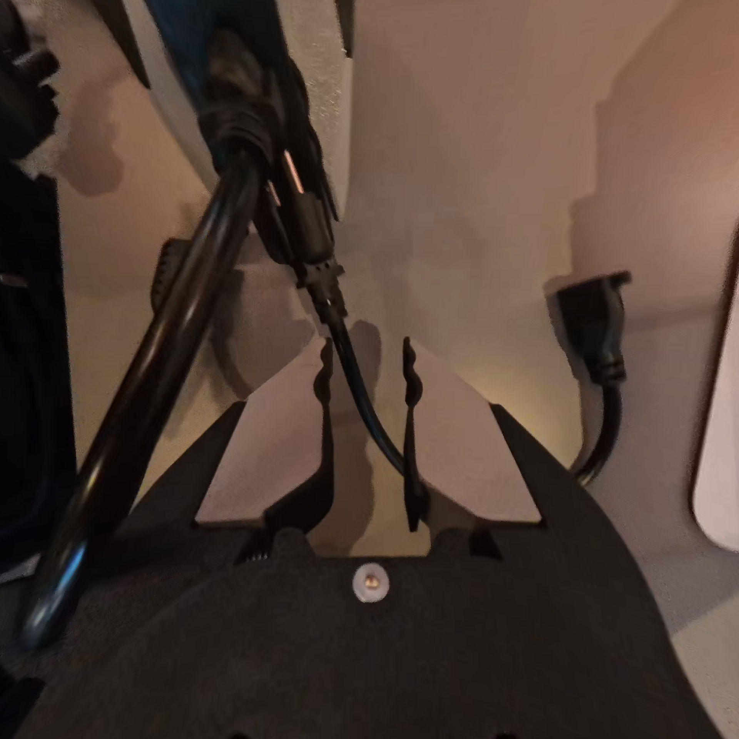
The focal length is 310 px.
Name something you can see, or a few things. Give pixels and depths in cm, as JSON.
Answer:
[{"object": "plug", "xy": [316, 228], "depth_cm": 12.9}]

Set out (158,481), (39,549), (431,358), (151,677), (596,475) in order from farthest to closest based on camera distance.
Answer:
(39,549) > (596,475) > (431,358) > (158,481) > (151,677)

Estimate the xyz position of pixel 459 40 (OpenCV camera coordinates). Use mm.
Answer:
(57, -210, 198)

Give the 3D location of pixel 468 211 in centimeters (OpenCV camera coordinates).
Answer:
(6.4, -10.2, 20.0)

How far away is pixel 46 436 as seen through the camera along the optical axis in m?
0.276

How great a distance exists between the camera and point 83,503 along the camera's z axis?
6.3cm

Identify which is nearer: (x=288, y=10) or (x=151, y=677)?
(x=151, y=677)

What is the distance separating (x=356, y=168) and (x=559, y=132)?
130mm

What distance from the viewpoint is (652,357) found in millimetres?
196

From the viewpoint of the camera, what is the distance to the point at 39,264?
0.277 metres

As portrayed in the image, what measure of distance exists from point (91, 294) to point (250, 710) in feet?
0.853

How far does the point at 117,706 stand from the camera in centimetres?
3.8

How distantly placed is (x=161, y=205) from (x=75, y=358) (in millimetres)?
118

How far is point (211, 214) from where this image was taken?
0.288 feet

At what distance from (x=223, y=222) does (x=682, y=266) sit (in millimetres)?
262

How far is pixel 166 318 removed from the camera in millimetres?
73

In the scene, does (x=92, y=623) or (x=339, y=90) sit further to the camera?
(x=339, y=90)

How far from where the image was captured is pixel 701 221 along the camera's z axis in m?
0.194
